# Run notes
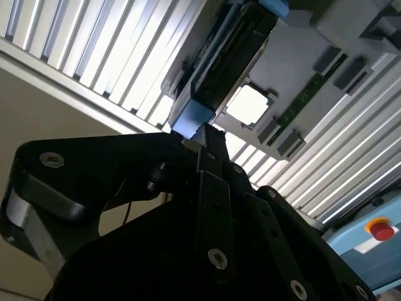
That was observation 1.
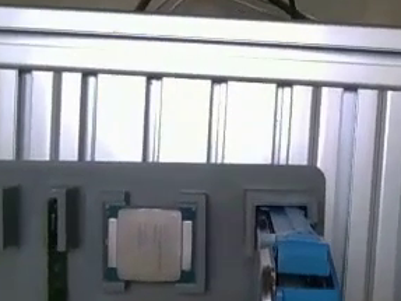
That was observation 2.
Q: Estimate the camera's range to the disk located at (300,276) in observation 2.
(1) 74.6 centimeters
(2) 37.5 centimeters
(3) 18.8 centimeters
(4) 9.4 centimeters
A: 3
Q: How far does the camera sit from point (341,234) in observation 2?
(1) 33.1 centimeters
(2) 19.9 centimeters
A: 1
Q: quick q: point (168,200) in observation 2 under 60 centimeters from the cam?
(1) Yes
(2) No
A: 1
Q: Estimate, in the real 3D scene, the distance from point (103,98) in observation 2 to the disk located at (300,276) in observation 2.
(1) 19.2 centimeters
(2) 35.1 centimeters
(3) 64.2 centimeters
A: 1
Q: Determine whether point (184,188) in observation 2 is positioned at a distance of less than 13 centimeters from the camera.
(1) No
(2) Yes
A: 1
